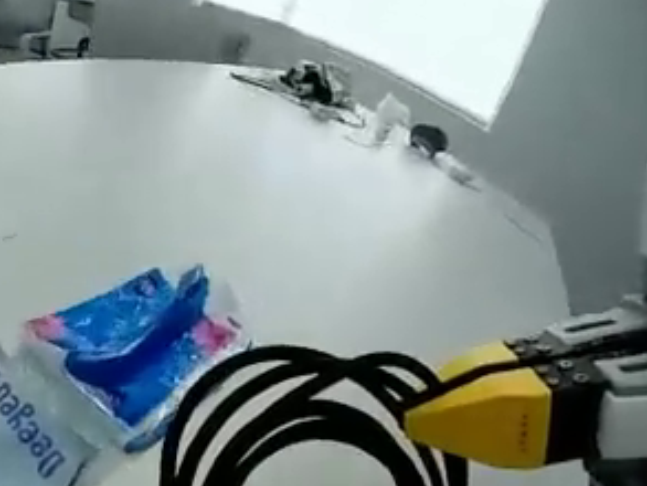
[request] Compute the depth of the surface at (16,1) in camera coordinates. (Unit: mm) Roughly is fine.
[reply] 2109 mm.
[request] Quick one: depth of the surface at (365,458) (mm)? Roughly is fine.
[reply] 289 mm.
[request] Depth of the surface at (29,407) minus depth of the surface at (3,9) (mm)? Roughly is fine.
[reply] -1910 mm.
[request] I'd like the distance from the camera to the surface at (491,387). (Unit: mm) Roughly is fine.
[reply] 133 mm.
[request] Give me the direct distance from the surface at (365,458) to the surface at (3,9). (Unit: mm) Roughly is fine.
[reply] 3050 mm.
